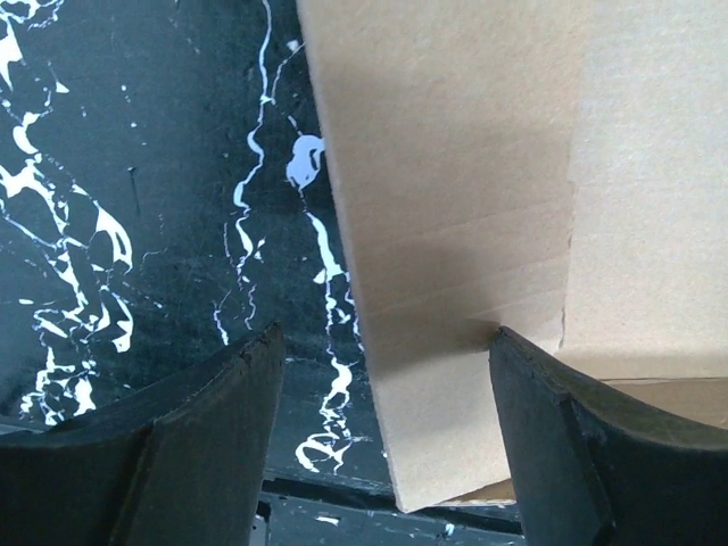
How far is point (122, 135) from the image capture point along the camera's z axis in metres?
0.180

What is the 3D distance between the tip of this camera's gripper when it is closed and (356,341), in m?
0.074

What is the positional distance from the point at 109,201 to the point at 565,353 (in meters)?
0.197

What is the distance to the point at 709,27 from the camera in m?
0.136

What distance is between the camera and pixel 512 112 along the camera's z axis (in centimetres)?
10.9

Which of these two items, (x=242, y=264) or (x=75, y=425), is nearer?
(x=75, y=425)

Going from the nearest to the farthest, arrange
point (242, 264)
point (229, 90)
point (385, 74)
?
point (385, 74), point (229, 90), point (242, 264)

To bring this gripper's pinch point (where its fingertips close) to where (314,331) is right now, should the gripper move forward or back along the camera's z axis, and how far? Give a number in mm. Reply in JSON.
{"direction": "forward", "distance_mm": 73}

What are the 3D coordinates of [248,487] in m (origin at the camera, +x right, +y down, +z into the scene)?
(-0.027, 0.051, 0.118)

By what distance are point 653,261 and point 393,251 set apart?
0.118m

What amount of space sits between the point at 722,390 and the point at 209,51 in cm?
24.1

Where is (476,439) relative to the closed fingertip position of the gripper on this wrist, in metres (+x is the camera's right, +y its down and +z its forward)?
(0.030, 0.036, 0.010)

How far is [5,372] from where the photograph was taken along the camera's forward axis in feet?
0.862

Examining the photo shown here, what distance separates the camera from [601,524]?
0.069 meters

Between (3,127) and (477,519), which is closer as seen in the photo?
(3,127)

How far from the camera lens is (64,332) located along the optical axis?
241 millimetres

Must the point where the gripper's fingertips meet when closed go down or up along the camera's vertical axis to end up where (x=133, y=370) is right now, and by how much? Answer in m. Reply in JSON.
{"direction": "down", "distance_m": 0.029}

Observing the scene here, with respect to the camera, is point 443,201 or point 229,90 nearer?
point 443,201

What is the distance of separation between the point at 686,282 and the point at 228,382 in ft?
0.570

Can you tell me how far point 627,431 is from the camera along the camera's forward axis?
0.068 m

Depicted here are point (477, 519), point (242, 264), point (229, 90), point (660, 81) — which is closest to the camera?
point (660, 81)

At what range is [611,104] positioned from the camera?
0.496ft

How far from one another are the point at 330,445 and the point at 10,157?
0.194 metres

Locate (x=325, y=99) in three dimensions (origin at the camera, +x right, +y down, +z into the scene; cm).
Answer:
(-0.8, -3.6, 10.3)

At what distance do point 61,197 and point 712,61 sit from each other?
23.2 centimetres

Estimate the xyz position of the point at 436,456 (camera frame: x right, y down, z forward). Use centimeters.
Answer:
(2.4, 6.1, 16.0)

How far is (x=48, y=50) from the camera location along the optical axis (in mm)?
166
